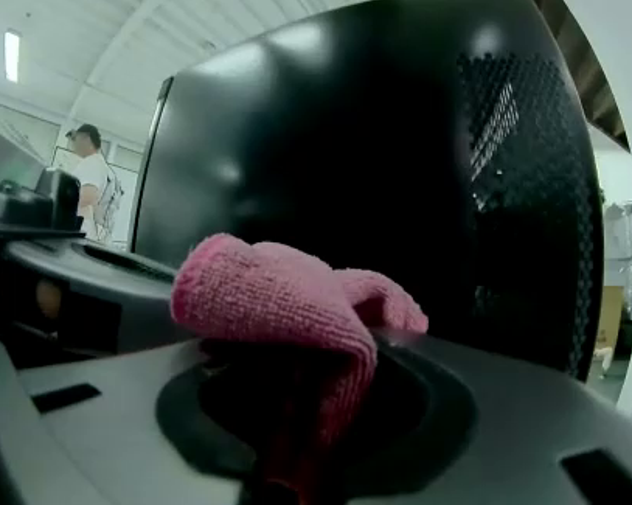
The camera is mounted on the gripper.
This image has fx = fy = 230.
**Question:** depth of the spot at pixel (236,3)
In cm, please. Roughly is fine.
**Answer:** 123 centimeters

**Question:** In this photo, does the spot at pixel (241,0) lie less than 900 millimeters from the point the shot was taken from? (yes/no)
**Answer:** No

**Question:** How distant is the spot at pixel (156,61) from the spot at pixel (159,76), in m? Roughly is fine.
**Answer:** 0.33 meters

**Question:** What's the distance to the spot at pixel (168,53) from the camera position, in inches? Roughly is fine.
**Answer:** 69 inches

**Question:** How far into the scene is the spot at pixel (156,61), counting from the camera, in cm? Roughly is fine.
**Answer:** 184 centimeters

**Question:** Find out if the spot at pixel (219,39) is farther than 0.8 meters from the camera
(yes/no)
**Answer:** Yes

